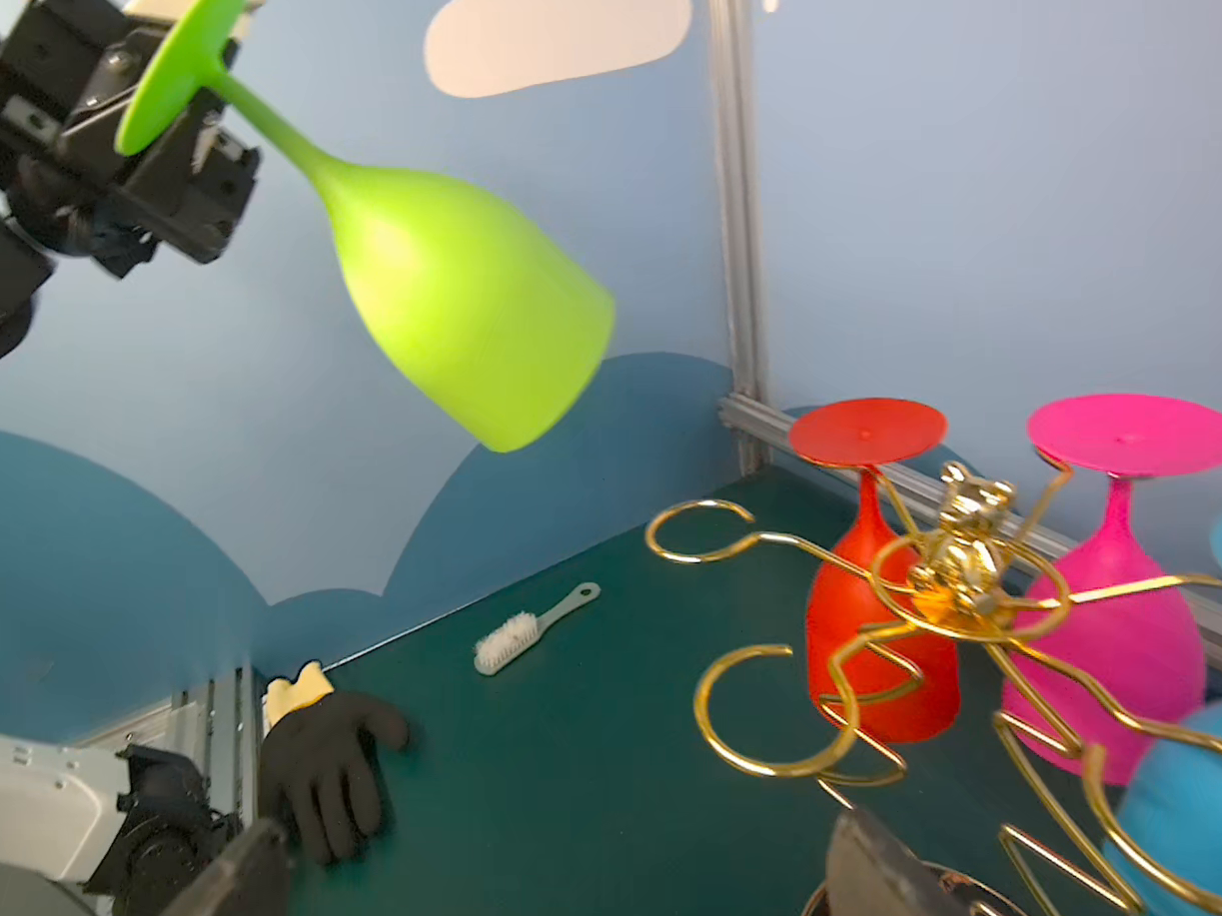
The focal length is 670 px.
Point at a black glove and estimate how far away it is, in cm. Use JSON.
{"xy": [314, 754], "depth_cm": 62.0}
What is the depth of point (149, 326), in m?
0.662
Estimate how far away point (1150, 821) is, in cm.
27.7
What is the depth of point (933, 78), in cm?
58.4
